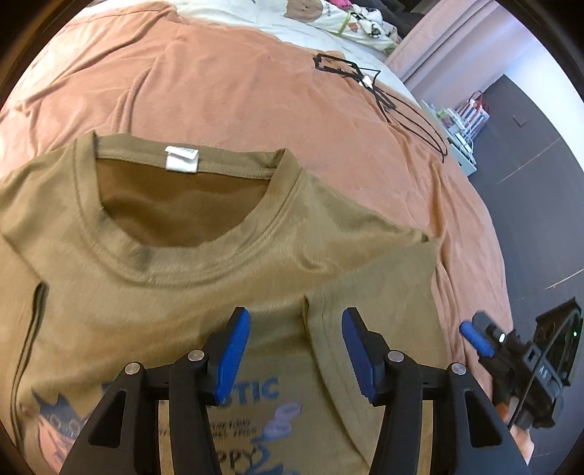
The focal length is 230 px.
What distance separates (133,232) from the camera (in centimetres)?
11.5

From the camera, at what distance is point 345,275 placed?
0.16 meters

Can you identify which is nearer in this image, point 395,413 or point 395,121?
point 395,413

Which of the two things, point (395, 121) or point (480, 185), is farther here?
point (480, 185)

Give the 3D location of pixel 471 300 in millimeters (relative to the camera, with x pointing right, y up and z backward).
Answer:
(243, -65, -231)

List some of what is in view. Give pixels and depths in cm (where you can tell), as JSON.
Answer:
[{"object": "salmon bedspread", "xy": [219, 80], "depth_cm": 18.0}, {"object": "dark floor", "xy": [529, 183]}, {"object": "black cable", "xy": [383, 94]}, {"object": "olive-brown T-shirt", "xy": [183, 285], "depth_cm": 11.9}]

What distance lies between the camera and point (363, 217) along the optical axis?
190 millimetres

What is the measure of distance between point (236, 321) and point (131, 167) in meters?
0.13

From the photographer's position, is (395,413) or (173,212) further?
(173,212)

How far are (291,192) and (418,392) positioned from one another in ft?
0.49

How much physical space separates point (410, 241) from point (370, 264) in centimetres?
7.0

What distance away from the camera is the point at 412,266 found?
0.20 m

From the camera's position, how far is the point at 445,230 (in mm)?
250

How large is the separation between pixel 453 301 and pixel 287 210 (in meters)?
0.21

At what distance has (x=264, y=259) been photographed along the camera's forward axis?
143 millimetres

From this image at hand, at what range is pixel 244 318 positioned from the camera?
102mm

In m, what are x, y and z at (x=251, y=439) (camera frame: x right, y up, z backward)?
(-0.026, -0.114, -0.101)

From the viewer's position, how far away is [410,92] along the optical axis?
89.0 centimetres
